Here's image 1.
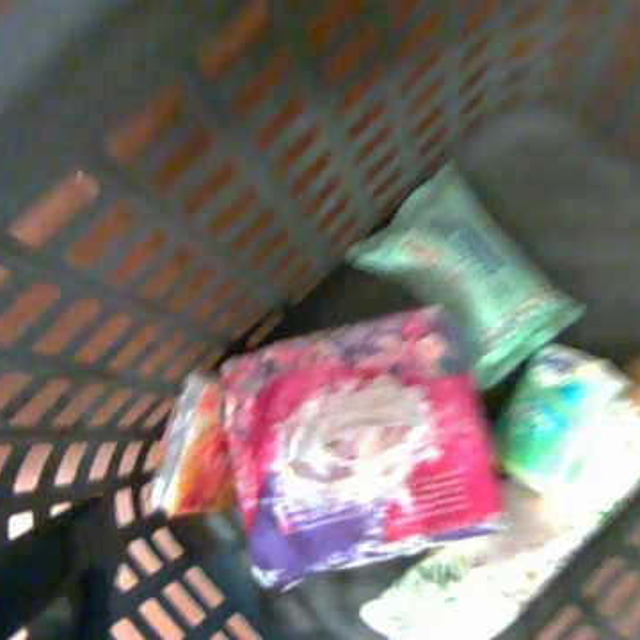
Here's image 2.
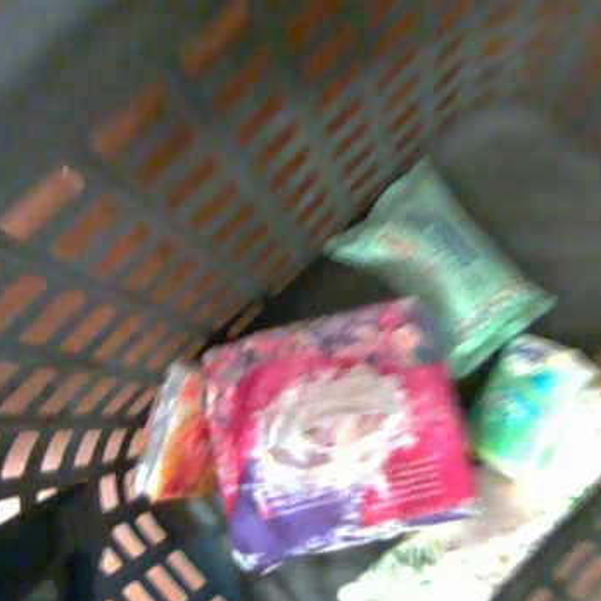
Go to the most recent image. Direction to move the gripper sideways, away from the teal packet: left.
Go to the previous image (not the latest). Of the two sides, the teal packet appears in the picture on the right.
